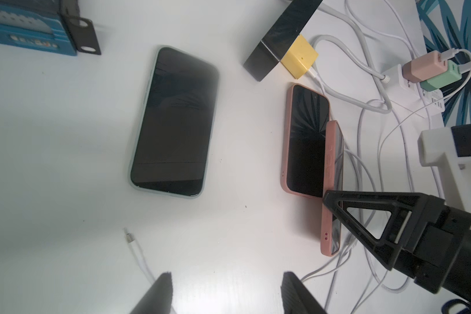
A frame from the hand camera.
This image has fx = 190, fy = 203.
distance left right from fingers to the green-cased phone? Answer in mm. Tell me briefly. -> From here, 53 mm to the left.
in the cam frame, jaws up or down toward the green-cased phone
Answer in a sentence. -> Move up in the image.
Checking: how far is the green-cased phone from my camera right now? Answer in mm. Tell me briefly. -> Approximately 201 mm.
